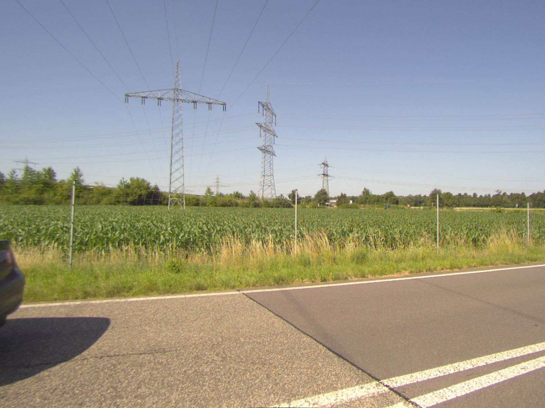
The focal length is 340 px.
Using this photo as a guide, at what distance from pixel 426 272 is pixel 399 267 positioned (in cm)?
61

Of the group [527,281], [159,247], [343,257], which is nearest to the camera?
[527,281]

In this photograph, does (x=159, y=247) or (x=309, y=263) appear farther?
(x=159, y=247)

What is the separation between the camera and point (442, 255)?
969 cm

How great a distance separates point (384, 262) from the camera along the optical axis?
8.09 metres

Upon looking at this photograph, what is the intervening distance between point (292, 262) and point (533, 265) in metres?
6.48

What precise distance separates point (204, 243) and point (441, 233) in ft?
34.0

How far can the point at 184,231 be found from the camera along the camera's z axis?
12.3 meters

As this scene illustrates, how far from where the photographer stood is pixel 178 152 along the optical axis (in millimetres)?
72887

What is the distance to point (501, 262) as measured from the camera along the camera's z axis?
363 inches

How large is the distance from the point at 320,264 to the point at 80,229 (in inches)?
356

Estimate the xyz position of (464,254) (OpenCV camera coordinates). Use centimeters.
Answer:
(601, 152, 1029)

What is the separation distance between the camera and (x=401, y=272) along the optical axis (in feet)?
25.4

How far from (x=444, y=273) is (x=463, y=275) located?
0.39 metres

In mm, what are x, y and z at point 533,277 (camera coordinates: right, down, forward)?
(5730, 1561, 7138)

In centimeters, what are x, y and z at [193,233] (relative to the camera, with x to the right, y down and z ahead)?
(-306, 109, 1323)

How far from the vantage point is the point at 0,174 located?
80171 mm

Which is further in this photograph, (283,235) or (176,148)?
(176,148)

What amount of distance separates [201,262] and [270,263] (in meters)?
1.57

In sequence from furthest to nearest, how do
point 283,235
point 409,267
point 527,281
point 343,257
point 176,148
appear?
point 176,148 > point 283,235 > point 343,257 > point 409,267 > point 527,281

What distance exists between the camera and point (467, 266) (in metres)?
8.66

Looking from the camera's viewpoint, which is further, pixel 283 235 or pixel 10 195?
pixel 10 195

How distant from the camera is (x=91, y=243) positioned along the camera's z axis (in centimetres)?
1195
